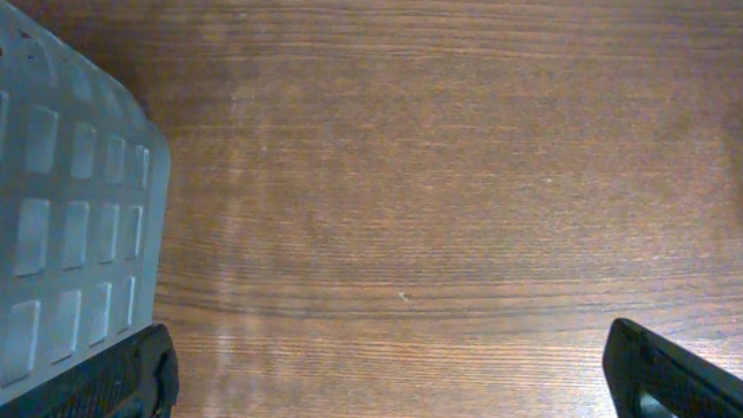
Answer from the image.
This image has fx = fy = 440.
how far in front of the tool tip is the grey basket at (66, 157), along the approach approximately 87 millimetres
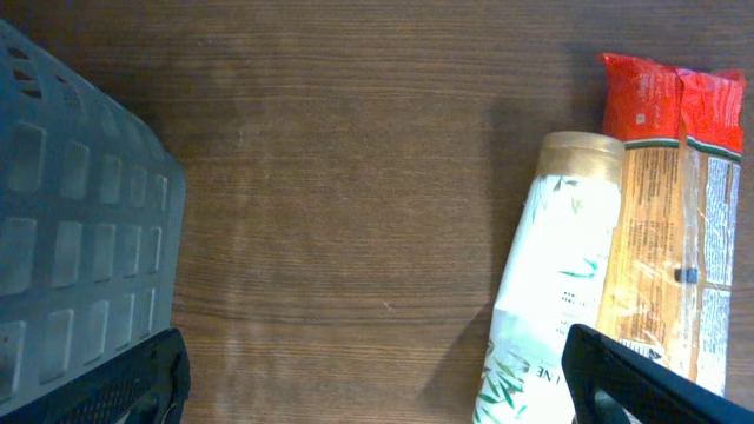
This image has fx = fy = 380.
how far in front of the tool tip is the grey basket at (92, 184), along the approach approximately 86 millimetres
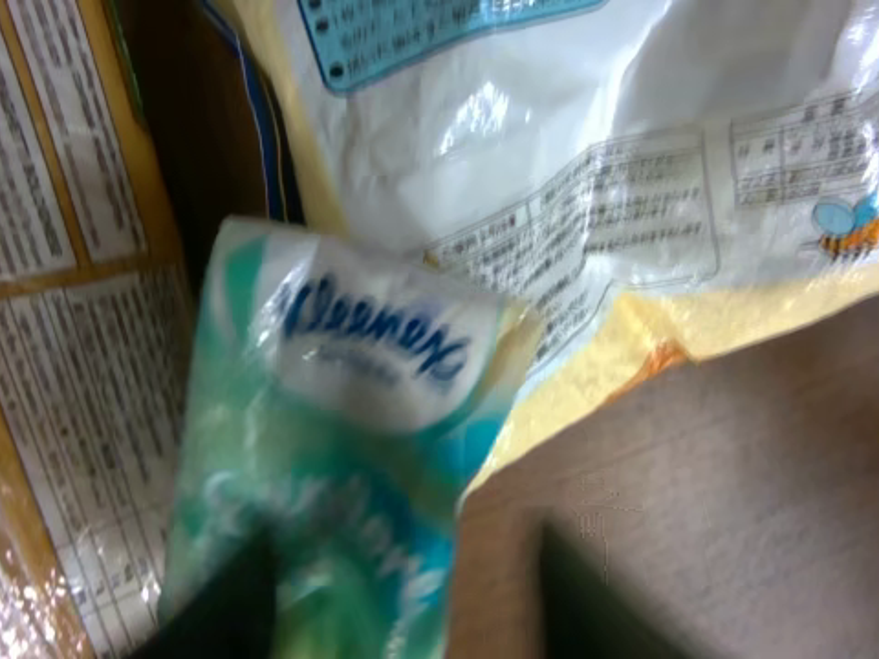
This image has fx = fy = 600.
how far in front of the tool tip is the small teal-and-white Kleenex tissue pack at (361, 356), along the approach approximately 14 millimetres
